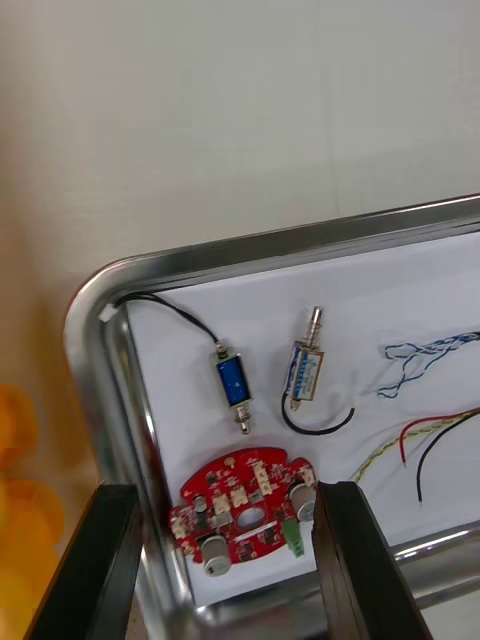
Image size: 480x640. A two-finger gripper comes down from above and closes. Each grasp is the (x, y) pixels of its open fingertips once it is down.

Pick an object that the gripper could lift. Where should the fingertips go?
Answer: [[204, 399], [264, 376]]

